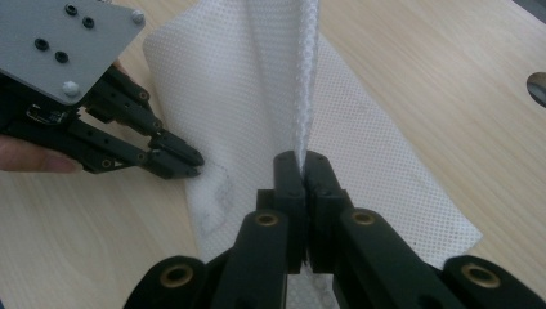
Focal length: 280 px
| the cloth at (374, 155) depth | 0.259 m |
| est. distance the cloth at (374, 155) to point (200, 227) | 0.167 m |
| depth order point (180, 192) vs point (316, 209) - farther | point (180, 192) |
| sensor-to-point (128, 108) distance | 0.198 m |
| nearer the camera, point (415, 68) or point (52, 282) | point (52, 282) |
